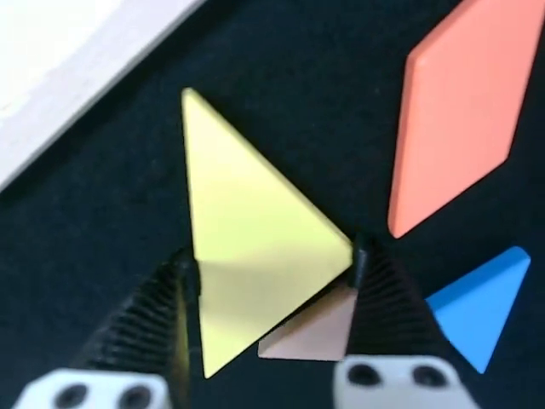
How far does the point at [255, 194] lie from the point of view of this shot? 101 mm
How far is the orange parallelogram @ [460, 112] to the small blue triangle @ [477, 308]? 62 mm
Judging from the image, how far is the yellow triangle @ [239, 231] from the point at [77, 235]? 54 mm
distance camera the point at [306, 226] 105 mm
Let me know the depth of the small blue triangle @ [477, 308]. 118 mm
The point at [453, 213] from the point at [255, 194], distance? 59 mm
